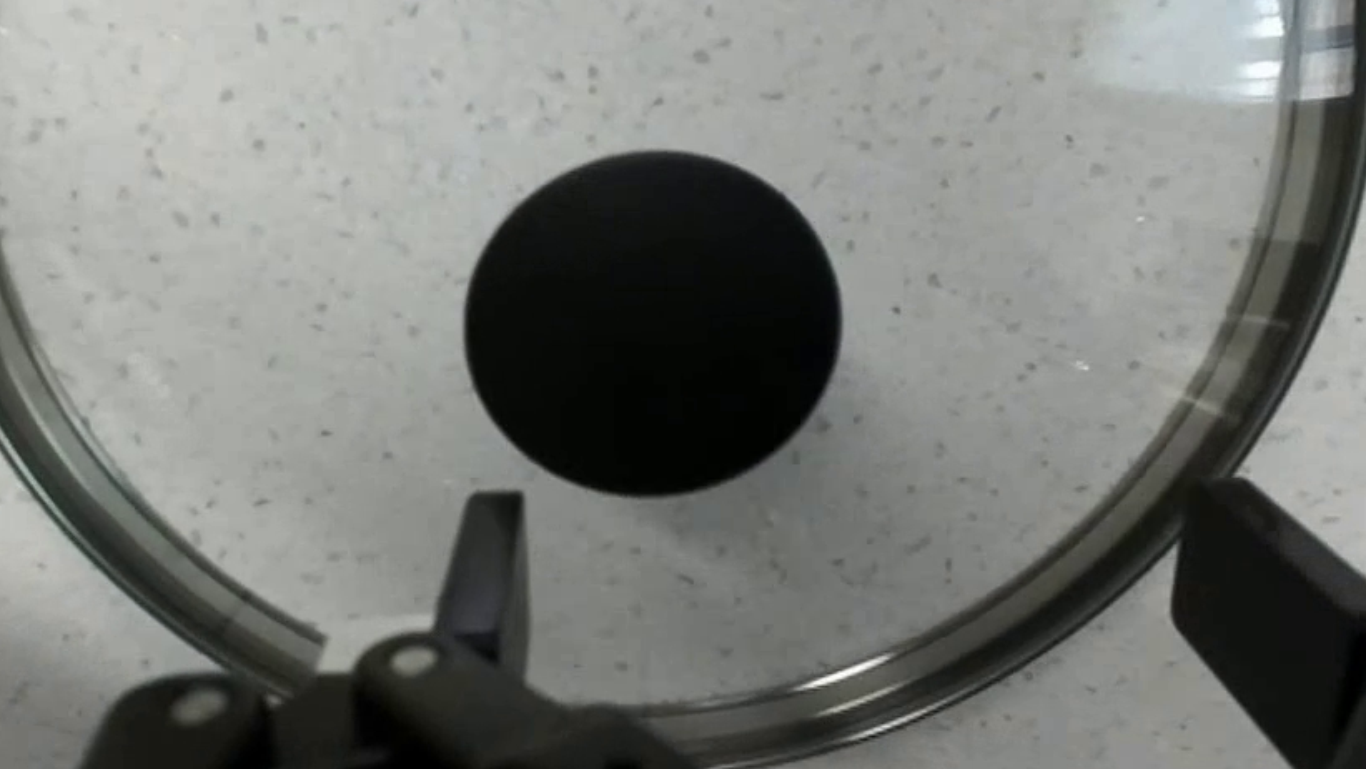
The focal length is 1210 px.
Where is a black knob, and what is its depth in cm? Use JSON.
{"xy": [654, 305], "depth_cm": 18.4}
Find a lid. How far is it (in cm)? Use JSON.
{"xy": [714, 175], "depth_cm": 17.5}
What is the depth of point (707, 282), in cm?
18.2
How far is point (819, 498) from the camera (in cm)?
27.9
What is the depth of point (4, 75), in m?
0.232
